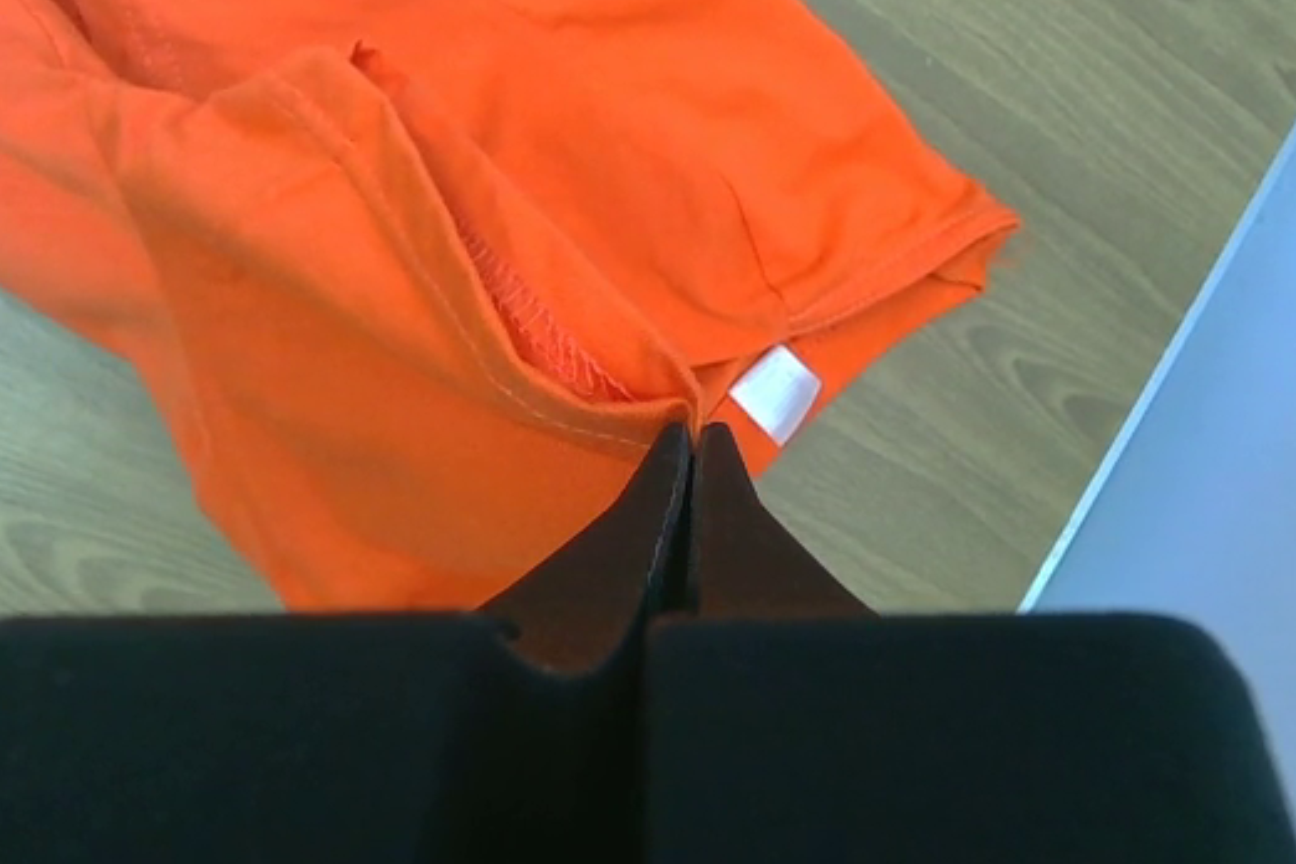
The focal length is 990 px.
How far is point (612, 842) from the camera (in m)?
0.06
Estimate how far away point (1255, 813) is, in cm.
3.0
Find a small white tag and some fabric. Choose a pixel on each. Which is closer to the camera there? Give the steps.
Small white tag: pixel (780, 388), depth ≈ 33.9 cm
Fabric: pixel (227, 21), depth ≈ 28.6 cm
Compare the depths: 28.6 < 33.9
Closer to the camera: fabric
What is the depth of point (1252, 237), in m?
0.41
